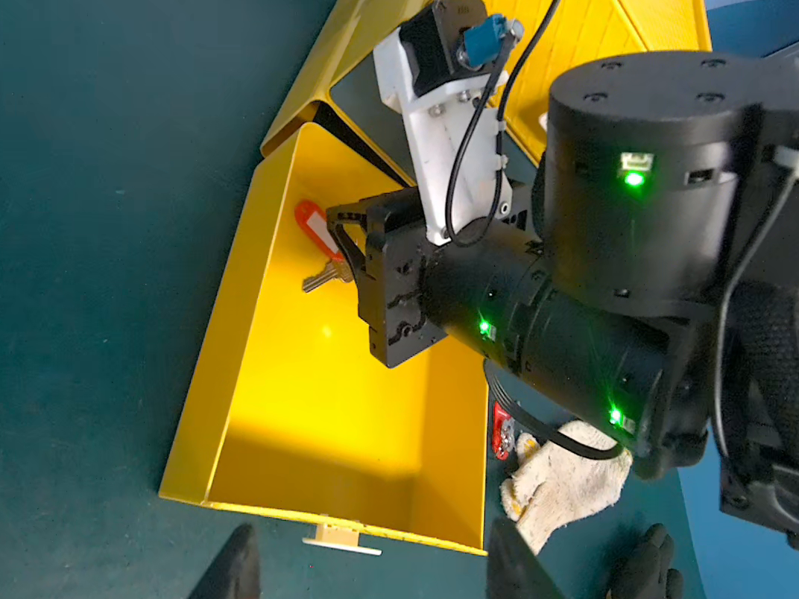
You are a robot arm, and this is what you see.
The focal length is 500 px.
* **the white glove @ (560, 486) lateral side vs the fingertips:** right
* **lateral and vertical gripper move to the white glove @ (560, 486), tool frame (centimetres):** 16.0 to the right / 29.6 down
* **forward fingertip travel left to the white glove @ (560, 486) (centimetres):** 23.5
